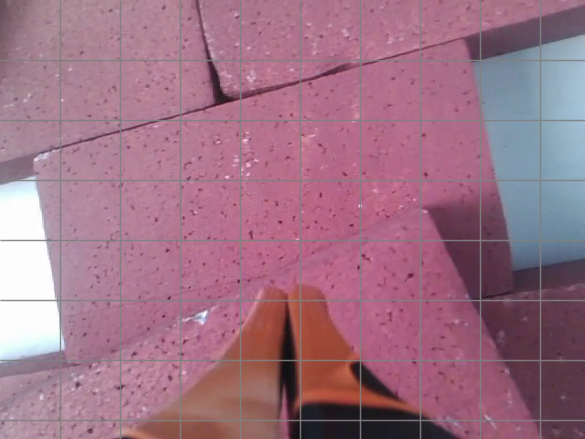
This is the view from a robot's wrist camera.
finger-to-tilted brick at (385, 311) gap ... 6 centimetres
